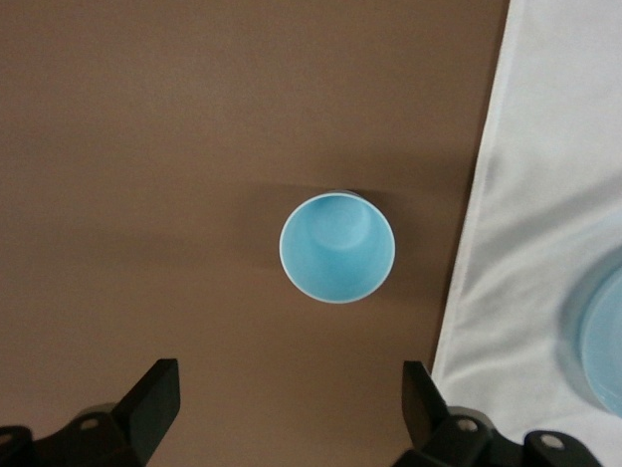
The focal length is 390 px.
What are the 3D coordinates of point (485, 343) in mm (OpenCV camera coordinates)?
(160, 101, 351)

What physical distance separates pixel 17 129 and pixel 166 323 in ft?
0.706

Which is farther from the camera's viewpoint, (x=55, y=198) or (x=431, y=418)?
(x=55, y=198)

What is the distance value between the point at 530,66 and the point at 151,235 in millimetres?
344

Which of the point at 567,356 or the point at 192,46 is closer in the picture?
the point at 192,46

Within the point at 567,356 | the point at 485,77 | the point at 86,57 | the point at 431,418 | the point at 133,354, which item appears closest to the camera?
the point at 431,418

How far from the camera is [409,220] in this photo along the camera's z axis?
0.329 metres

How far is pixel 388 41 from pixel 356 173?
0.104 meters

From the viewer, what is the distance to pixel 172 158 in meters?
0.332

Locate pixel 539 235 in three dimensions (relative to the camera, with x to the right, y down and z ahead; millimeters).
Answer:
(194, 2, 322)

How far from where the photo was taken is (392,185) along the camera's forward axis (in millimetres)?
323

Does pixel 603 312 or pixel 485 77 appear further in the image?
pixel 603 312

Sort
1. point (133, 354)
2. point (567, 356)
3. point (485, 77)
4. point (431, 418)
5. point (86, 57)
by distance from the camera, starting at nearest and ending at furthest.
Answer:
point (431, 418)
point (485, 77)
point (86, 57)
point (567, 356)
point (133, 354)

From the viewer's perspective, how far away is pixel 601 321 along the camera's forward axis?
13.08 inches

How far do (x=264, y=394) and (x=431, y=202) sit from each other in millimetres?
247

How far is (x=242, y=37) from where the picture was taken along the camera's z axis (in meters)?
0.303

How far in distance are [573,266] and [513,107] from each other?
0.147m

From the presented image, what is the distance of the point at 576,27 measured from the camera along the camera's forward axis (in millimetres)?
282

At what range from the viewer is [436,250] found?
1.094 feet

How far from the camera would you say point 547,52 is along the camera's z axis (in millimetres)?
288

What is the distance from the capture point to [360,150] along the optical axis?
317 mm

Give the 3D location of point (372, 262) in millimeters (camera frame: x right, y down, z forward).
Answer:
(48, 23, 303)

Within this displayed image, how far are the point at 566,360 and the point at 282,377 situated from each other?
267 mm
